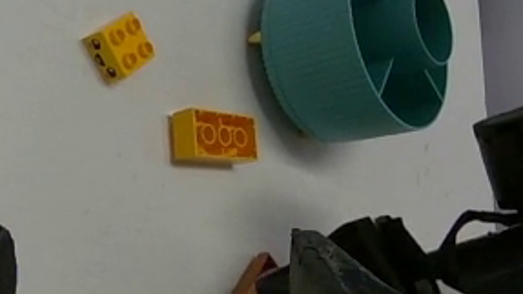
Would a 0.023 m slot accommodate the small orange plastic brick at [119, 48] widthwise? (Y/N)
N
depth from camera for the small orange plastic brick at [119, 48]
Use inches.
approximately 16.9 in
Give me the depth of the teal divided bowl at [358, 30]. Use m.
approximately 0.523 m
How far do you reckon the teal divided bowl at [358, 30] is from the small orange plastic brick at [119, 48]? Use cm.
approximately 19.4 cm
